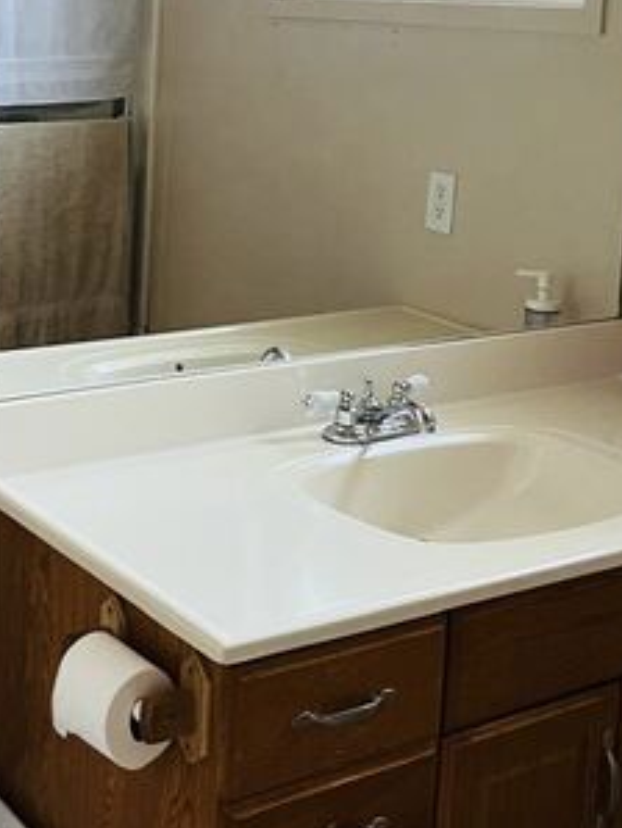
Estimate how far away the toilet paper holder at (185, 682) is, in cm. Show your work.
Endpoints: (104, 591), (200, 761)
Real size ≈ 20.4 cm
Apparent size = √((200 - 104)² + (761 - 591)²) = 195 px
Focal length ≈ 1470 px
Depth = focal length × real size / apparent size = 1470 × 20.4 / 195 = 153.8 cm
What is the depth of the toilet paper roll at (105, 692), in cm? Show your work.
Endpoints: (55, 676), (171, 739)
Real size ≈ 13.9 cm
Apparent size = √((171 - 55)² + (739 - 676)²) = 132 px
Depth = focal length × real size / apparent size = 1470 × 13.9 / 132 = 154.8 cm
